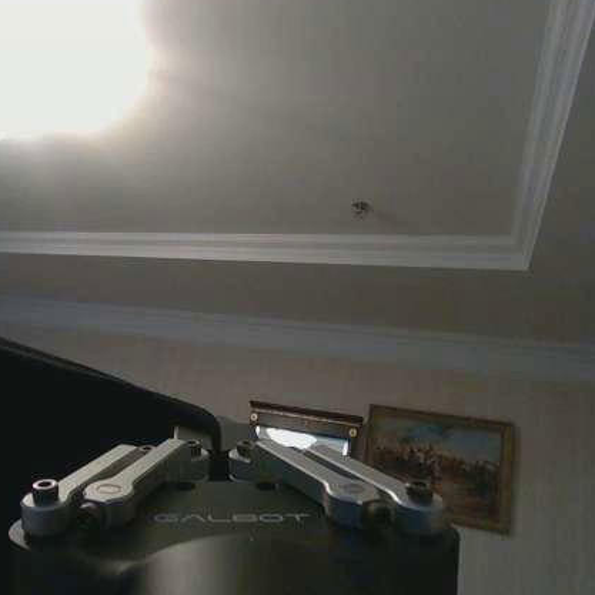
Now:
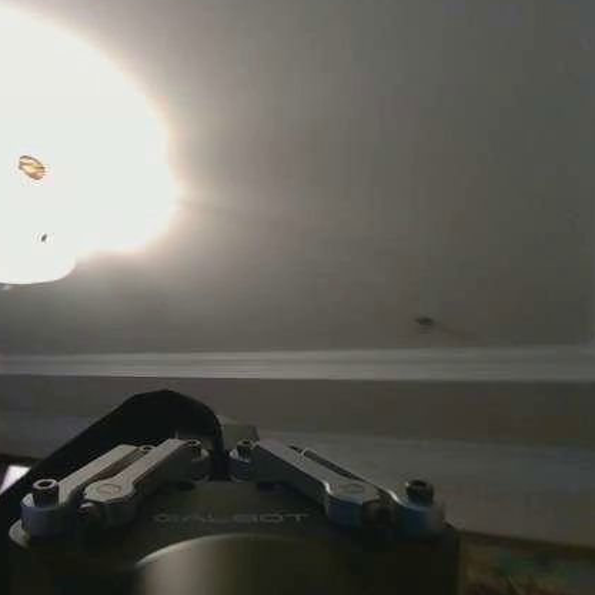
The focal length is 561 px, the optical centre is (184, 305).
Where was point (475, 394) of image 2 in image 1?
[402, 281]
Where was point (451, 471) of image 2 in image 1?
[373, 354]
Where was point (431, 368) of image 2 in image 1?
[364, 254]
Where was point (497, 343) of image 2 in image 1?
[426, 231]
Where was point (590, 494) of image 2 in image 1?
[490, 375]
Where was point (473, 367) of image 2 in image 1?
[402, 254]
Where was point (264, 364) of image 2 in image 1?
[207, 246]
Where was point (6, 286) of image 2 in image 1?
out of view
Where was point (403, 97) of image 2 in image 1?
out of view
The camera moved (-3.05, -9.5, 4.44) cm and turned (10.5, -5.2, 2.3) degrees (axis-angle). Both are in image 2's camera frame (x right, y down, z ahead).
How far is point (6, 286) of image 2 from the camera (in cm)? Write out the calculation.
Match in image 1: out of view, so can't triangulate
Estimated depth ≈ 310.0 cm
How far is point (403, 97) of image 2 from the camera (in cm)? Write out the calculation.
Match in image 1: out of view, so can't triangulate
Estimated depth ≈ 153.5 cm
